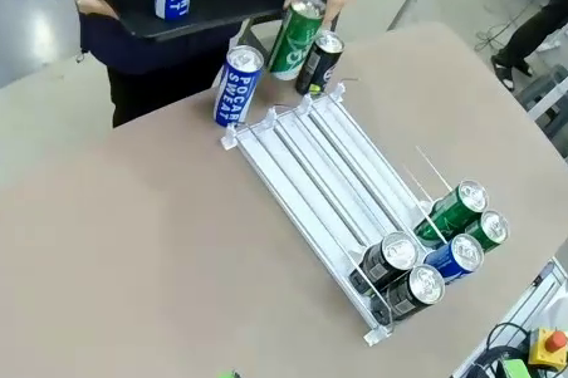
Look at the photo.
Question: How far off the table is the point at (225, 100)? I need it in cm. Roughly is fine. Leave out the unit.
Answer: 6

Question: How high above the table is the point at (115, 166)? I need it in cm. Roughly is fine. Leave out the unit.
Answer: 0

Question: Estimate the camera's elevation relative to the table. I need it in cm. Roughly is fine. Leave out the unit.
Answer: 58

